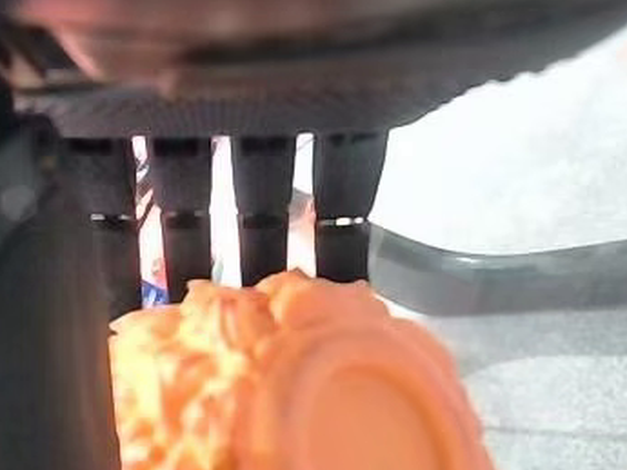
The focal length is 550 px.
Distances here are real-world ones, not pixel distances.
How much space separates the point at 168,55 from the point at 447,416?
90 millimetres

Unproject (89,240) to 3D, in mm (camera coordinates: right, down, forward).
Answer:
(-29, 0, 67)

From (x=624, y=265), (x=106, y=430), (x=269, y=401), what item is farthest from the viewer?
(x=624, y=265)

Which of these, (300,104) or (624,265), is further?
(624,265)

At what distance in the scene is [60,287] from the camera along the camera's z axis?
0.061 metres

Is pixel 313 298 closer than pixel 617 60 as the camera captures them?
Yes

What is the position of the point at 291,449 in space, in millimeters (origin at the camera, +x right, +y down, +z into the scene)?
(-4, 42, 105)

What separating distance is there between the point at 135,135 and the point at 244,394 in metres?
0.056

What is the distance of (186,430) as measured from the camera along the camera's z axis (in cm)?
10.6

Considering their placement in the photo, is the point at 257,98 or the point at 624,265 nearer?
the point at 257,98

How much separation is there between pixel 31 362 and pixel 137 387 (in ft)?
0.173

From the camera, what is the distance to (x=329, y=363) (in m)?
0.116

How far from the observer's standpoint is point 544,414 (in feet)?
1.869

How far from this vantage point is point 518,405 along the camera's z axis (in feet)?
1.950

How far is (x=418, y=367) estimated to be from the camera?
4.71 inches

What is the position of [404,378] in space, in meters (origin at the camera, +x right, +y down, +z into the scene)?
(0.019, 0.030, 0.118)

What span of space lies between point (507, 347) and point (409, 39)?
62.5 centimetres

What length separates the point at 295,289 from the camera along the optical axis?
0.428ft

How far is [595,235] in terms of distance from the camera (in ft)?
2.130

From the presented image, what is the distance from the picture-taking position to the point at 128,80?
0.062 m

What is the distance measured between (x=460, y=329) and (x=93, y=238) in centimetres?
68.0

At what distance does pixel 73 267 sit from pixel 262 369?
0.059m

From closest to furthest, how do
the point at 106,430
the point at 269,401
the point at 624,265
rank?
the point at 106,430
the point at 269,401
the point at 624,265
